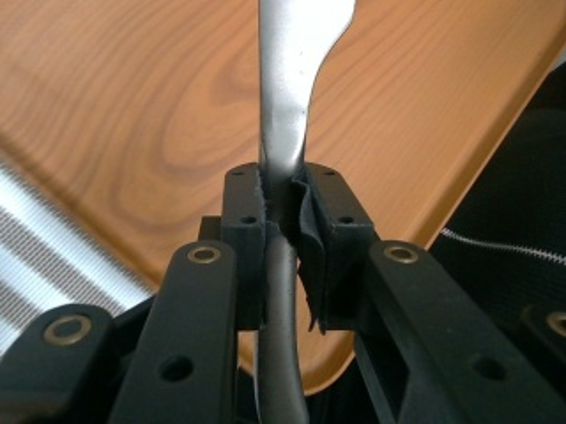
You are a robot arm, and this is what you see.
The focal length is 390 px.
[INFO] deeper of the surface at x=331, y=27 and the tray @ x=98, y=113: tray @ x=98, y=113
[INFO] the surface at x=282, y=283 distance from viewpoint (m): 0.10
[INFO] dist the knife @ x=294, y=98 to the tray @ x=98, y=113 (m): 0.12
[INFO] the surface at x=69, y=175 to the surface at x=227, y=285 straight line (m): 0.13
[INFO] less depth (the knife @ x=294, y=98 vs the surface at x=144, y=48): knife @ x=294, y=98
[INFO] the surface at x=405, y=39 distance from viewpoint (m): 0.25
